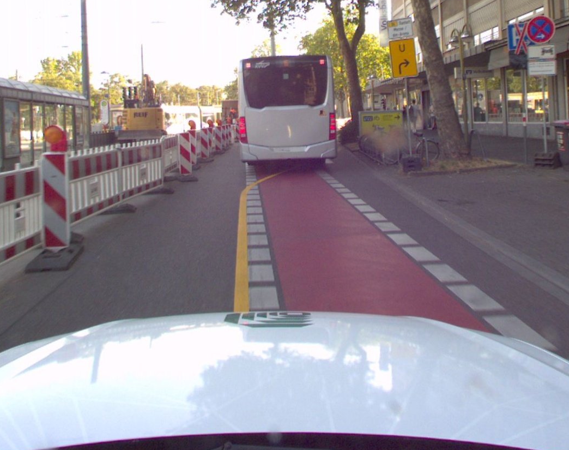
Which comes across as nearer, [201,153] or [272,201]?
[272,201]

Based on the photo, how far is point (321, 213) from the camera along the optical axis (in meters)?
8.28

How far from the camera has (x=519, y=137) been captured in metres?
20.6

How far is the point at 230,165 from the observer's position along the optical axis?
54.7ft

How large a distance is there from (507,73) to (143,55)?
1273 inches

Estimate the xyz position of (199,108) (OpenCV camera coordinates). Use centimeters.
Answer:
(-1024, -1353, 6120)

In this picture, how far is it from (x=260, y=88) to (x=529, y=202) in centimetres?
679

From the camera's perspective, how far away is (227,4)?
2439cm

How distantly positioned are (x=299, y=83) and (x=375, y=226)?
257 inches

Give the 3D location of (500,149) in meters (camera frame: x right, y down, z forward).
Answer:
(6.69, -2.36, 16.69)

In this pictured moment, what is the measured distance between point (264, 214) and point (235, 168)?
7.60 meters

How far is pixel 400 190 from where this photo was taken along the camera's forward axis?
10.5 m

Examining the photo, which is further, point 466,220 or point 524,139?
point 524,139

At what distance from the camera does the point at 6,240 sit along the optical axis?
5363 mm

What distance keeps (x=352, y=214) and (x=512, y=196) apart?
2995 mm

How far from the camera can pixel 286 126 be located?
13.0 m

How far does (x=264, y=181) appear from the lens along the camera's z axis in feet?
40.5

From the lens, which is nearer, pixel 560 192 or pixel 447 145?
pixel 560 192

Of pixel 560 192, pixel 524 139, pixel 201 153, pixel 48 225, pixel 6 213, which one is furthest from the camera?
pixel 524 139

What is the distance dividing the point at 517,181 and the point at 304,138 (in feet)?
16.1

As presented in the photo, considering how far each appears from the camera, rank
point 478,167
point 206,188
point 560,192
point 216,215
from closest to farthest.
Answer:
1. point 216,215
2. point 560,192
3. point 206,188
4. point 478,167

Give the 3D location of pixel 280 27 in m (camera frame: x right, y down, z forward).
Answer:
(-0.24, -11.87, 30.78)

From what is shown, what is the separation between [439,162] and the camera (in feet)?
42.1
